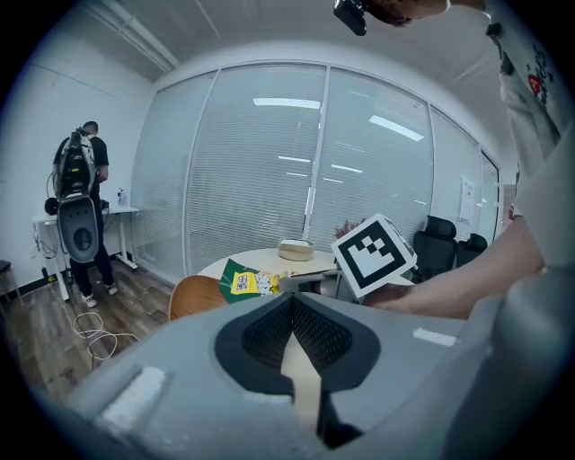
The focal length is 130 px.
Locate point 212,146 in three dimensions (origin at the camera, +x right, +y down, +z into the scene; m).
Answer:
(-0.645, -0.681, 0.959)

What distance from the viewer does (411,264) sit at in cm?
9.7

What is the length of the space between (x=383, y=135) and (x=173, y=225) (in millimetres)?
2013

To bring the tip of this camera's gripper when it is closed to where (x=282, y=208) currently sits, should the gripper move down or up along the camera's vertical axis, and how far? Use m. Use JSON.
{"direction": "up", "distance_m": 0.190}

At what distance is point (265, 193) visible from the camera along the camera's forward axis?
98.4cm

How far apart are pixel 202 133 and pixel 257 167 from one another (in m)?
0.653

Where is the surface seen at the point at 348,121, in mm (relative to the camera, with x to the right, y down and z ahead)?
(461, -826, 851)

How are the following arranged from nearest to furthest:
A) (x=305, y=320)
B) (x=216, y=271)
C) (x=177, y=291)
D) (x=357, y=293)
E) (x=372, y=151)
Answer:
(x=305, y=320) < (x=357, y=293) < (x=177, y=291) < (x=216, y=271) < (x=372, y=151)

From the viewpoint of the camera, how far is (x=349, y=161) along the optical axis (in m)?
0.894

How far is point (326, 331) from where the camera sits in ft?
0.219

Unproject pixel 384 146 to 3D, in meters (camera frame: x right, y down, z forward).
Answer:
(0.753, -0.639, 0.852)

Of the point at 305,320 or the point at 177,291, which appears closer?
the point at 305,320

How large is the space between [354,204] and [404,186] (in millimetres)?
487

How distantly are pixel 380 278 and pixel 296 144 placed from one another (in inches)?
41.34

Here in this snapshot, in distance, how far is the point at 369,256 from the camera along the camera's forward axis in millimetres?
120

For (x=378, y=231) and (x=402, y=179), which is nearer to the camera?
(x=378, y=231)

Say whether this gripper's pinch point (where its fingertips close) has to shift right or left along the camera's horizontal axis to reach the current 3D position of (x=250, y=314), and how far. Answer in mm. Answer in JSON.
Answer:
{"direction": "left", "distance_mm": 31}

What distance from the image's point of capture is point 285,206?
38.72 inches

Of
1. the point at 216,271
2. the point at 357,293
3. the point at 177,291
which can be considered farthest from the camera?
the point at 216,271

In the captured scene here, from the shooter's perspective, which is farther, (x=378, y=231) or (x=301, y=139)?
(x=301, y=139)

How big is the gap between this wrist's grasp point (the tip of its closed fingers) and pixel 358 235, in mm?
81

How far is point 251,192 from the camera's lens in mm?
991

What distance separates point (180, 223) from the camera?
41.94 inches

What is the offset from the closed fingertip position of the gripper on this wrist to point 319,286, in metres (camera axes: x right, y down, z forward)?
(0.031, 0.022, 0.053)

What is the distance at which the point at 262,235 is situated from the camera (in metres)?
1.025

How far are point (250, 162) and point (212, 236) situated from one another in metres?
0.687

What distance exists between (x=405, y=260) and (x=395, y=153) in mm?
1238
